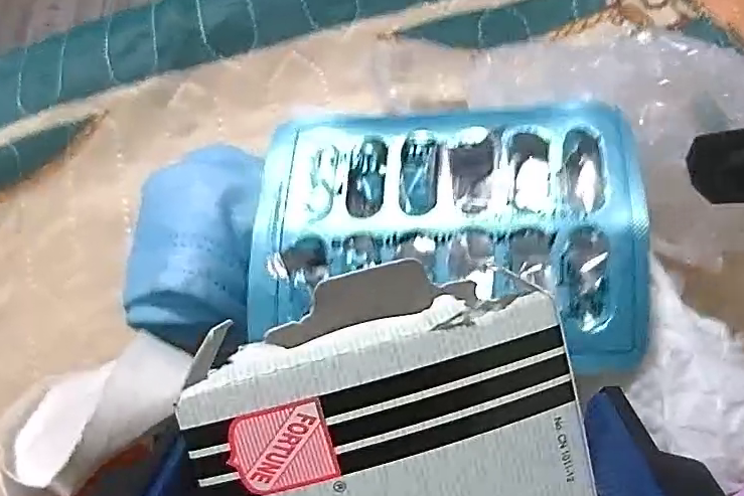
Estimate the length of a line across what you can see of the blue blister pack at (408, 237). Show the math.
True span ≈ 9.6 cm
Opposite edges: (248, 237), (649, 237)
Span in pixels = 649 - 248 = 401 px
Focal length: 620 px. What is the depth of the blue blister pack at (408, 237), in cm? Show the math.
Depth = focal length · true span / span in pixels = 620 · 9.6 / 401 = 14.8 cm
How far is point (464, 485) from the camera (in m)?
0.10
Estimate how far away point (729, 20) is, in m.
0.22
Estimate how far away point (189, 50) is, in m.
0.20
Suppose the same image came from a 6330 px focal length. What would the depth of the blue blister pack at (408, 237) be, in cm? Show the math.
Depth = focal length · true span / span in pixels = 6330 · 9.6 / 401 = 151.5 cm
